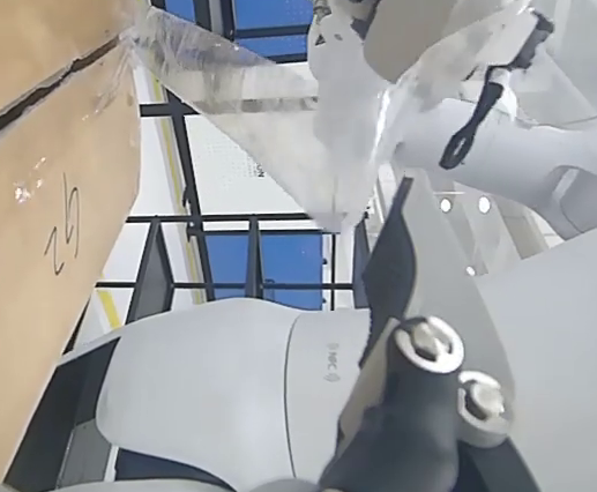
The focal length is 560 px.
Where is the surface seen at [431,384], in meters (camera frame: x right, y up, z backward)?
(0.018, -0.019, -0.087)

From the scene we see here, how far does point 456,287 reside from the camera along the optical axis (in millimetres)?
108

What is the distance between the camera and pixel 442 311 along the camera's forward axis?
10.4 centimetres

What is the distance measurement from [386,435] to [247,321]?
0.49m

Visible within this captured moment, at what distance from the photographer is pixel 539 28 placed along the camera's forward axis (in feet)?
0.82

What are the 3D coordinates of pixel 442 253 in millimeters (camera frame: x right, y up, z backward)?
(25, -1, -112)

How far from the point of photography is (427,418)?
0.08 m

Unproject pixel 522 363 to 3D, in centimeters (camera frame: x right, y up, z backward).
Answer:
(15.8, -8.3, -47.3)

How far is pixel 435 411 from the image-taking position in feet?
0.28

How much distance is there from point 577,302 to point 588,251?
5.4cm

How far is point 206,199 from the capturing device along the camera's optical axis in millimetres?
3701

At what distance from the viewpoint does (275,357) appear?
0.53m

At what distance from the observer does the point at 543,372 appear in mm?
463

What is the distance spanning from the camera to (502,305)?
0.51m
